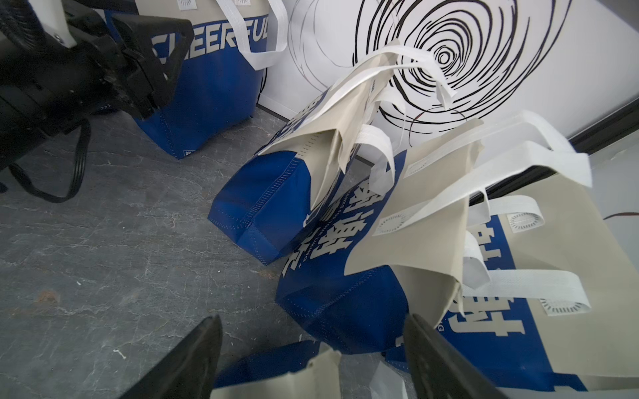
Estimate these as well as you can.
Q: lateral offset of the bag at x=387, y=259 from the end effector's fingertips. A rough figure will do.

2in to the right

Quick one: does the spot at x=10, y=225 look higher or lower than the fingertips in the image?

higher

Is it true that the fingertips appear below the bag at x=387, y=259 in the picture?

yes

